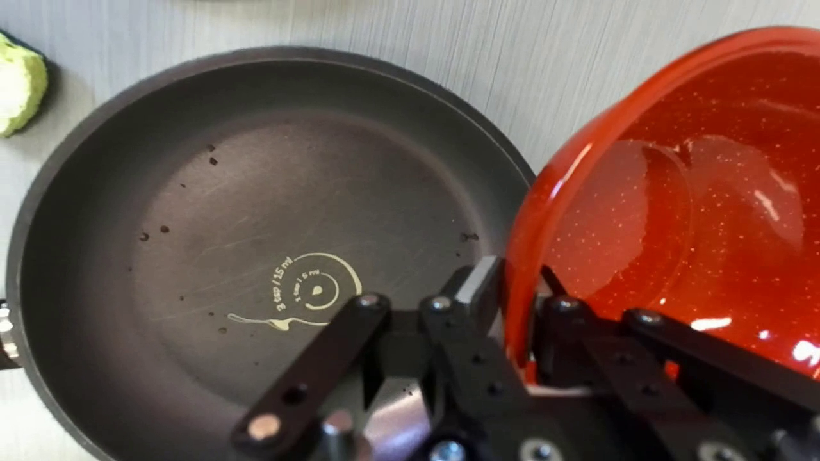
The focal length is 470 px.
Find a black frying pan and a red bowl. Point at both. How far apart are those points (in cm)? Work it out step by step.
Black frying pan: pixel (286, 180), depth ≈ 29.5 cm
Red bowl: pixel (667, 219), depth ≈ 21.6 cm
Difference across the image ≈ 19.8 cm
Depth difference = 29.5 - 21.6 = 7.9 cm
Distance = √(difference across the image² + depth difference²) = √(19.8² + 7.9²) = 21.3 cm
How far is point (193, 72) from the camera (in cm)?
21.6
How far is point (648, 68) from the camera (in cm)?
30.1
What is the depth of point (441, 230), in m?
0.324
